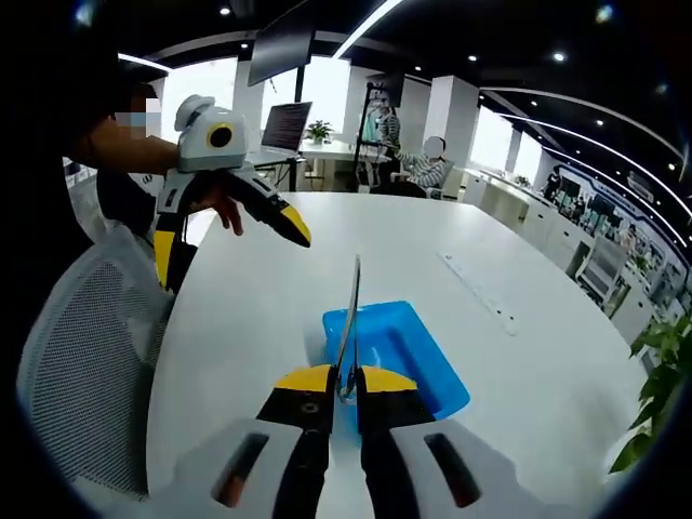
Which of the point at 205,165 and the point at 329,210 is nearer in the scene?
the point at 205,165

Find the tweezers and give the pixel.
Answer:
(349, 314)

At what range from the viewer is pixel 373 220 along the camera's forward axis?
2.205 ft

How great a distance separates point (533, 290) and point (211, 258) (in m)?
0.791

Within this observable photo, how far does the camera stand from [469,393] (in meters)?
0.239

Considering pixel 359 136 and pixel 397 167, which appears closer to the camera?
pixel 359 136

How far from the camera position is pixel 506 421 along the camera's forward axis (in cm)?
19.4

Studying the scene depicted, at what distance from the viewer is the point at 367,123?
5.670 ft

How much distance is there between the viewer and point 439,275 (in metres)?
0.469

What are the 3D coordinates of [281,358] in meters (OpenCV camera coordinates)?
(-0.084, 0.120, 0.263)

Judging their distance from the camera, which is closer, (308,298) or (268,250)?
(308,298)

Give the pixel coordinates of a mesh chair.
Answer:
[76,358]

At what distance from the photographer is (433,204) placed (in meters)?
0.931

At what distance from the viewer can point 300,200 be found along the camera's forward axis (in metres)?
0.744

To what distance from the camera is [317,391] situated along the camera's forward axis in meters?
0.079

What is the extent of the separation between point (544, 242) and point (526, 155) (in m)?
4.468

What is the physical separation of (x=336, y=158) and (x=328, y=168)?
817 mm

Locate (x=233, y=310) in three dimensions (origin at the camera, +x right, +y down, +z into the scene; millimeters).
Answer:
(-176, 72, 313)

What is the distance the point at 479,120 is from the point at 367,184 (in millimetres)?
3810
